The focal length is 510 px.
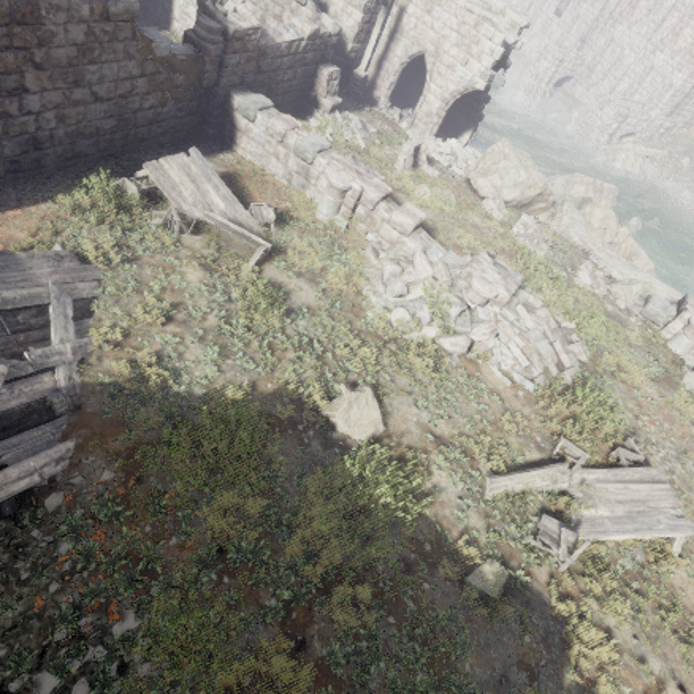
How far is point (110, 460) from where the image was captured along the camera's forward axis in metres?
7.80

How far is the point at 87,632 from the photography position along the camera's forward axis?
6.41 m

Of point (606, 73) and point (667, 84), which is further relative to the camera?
point (606, 73)

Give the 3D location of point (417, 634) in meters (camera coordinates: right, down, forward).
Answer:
(0.96, 3.92, 7.59)

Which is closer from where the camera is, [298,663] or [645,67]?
[298,663]

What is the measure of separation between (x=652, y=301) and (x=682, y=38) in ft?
104

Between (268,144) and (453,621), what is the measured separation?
484 inches

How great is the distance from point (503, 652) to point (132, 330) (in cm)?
796

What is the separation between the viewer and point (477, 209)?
17109 mm

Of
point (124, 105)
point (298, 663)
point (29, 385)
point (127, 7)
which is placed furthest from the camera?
point (124, 105)

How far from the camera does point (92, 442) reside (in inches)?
308

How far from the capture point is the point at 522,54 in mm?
47715

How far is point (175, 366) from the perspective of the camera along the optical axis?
9251 millimetres

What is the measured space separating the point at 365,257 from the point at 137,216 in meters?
5.71

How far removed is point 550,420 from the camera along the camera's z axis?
1134 centimetres

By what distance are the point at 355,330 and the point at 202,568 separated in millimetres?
5726

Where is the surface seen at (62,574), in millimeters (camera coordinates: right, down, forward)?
(-3619, 2833, 6716)

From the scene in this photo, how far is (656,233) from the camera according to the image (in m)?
28.5

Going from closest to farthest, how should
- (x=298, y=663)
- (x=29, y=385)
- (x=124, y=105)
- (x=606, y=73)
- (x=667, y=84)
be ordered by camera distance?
1. (x=298, y=663)
2. (x=29, y=385)
3. (x=124, y=105)
4. (x=667, y=84)
5. (x=606, y=73)

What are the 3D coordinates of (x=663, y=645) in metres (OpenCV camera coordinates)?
(4.94, 4.60, 8.73)

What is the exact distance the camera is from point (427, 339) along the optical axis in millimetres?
11599

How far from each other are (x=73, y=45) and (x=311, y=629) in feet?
38.6

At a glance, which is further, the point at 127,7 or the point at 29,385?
the point at 127,7
